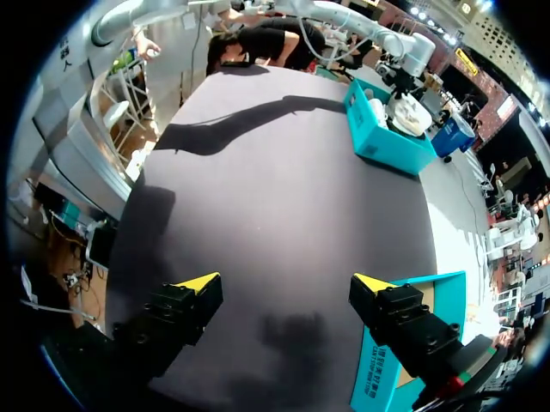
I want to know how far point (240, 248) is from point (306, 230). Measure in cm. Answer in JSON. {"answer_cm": 15.4}
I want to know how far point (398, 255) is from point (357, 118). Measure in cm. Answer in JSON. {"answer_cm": 48.0}
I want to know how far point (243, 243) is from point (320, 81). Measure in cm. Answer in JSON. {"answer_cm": 87.5}
